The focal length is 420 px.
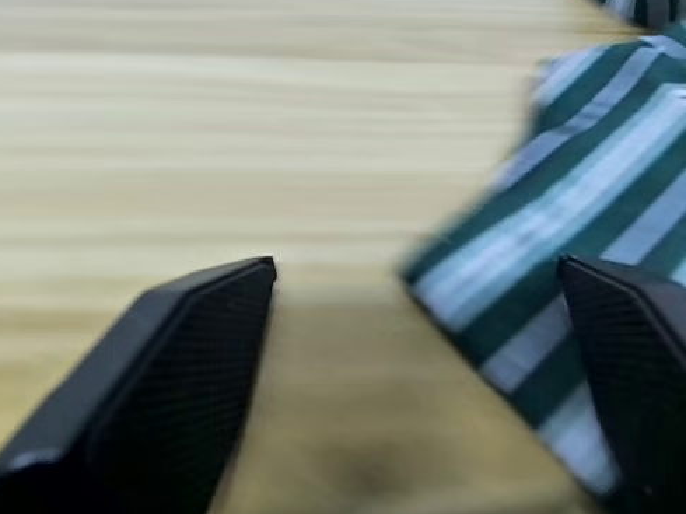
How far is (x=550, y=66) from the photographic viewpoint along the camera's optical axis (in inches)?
6.02

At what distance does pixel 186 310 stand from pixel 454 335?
0.191 feet

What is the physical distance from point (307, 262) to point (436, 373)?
4.1cm

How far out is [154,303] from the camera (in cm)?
6.8

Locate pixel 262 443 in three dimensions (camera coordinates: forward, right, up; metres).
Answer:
(0.086, -0.016, -0.036)

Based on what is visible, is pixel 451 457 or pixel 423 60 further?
pixel 423 60

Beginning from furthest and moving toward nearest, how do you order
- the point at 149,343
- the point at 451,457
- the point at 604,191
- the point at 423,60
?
the point at 423,60, the point at 604,191, the point at 451,457, the point at 149,343

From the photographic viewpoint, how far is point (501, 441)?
84 millimetres

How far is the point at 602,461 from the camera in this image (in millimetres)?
80

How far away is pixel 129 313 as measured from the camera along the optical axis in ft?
0.225

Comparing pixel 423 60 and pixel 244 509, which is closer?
pixel 244 509

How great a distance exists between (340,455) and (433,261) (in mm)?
49

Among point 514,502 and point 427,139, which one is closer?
point 514,502

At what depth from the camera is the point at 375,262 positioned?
10.7 centimetres

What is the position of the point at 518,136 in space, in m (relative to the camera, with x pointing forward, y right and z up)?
(0.134, 0.058, 0.040)

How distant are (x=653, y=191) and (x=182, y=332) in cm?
12.3

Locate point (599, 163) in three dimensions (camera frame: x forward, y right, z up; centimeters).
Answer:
(11.9, 7.6, 2.8)

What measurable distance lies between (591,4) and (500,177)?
155 millimetres

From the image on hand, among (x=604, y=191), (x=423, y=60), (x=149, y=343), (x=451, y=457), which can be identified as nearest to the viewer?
(x=149, y=343)

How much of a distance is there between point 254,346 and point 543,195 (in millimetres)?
87

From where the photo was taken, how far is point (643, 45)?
0.476 ft

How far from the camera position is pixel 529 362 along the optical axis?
0.299 feet

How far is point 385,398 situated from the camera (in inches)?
3.53
